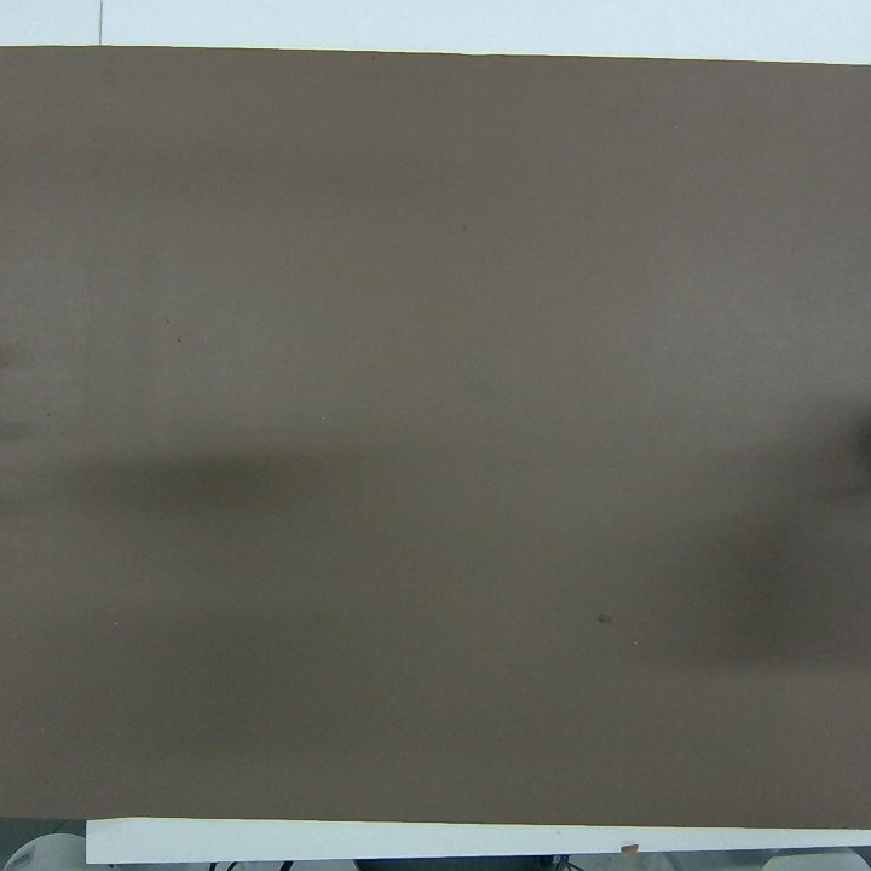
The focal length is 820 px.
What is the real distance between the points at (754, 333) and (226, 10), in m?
0.662
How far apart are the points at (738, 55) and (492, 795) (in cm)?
81.6
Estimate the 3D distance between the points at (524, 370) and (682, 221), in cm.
23.4
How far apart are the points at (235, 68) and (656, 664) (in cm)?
76.6
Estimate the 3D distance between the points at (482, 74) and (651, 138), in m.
0.194
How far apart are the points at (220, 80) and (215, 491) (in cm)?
43.9
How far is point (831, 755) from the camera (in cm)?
82.2
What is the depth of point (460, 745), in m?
0.824
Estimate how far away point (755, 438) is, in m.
0.852
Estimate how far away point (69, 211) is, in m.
0.870
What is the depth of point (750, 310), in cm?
87.1
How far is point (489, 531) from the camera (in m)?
0.844
